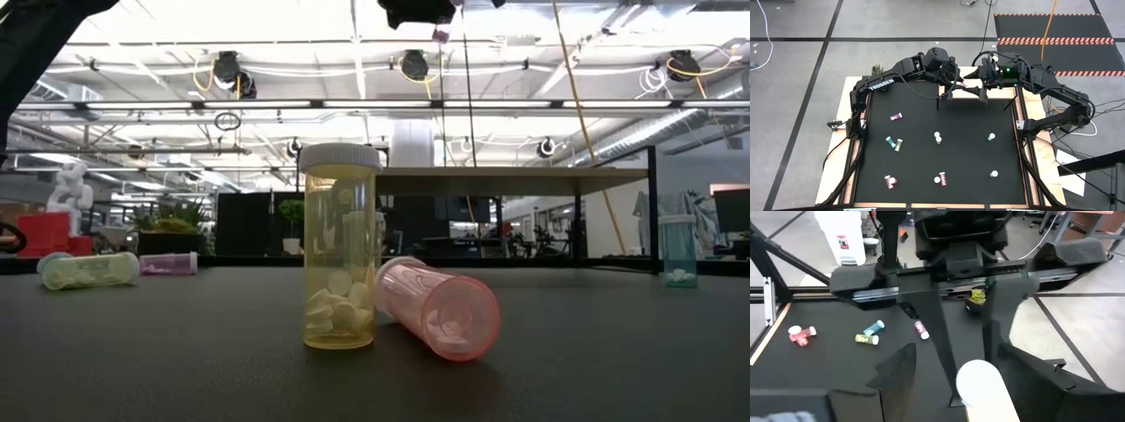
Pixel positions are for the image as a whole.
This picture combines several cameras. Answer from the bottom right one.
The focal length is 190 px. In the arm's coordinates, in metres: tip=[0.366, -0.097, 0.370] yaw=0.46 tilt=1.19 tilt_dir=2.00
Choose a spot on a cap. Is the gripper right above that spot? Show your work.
Cap: at (981, 382)
Spot straight below the gripper: (949, 380)
Gap right in the image ≈ 0.014 m
Gap up in the image ≈ -0.014 m
Image right, in the arm's axes = (cos(yaw), sin(yaw)) = (cos(0.46), sin(0.46)) = (0.896, 0.444)
Image up, in the arm's axes = (-sin(yaw), cos(yaw)) = (-0.444, 0.896)
Move = gap right × image right + gap up × image up = 0.014 × (0.896, 0.444) + (-0.014) × (-0.444, 0.896) = (0.019, -0.006) m
Target = tip + move = (0.366, -0.097) + (0.019, -0.006) = (0.385, -0.103) m
Length of the move = √(0.019² + (-0.006)²) = 0.01992 m
Lined up (within 0.02 m)? 0.01992 < 0.02, so yes
